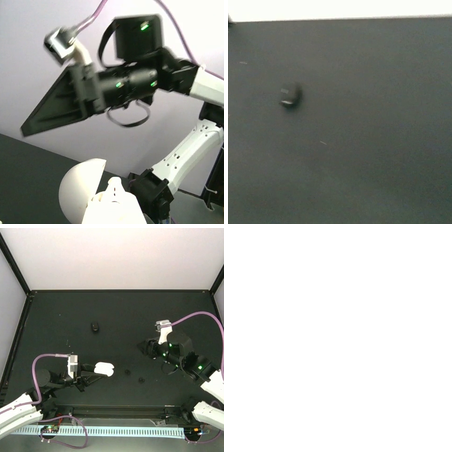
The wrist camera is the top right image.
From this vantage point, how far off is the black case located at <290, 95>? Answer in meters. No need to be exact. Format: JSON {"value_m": 0.47}
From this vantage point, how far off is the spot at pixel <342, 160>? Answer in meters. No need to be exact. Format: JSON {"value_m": 0.39}
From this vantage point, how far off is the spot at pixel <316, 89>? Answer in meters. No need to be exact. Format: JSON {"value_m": 0.49}
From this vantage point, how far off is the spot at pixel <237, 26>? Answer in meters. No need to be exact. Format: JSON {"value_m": 0.75}
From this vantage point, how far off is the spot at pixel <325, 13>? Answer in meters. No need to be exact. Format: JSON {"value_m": 0.64}
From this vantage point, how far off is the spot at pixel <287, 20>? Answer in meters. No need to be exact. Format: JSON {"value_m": 0.70}
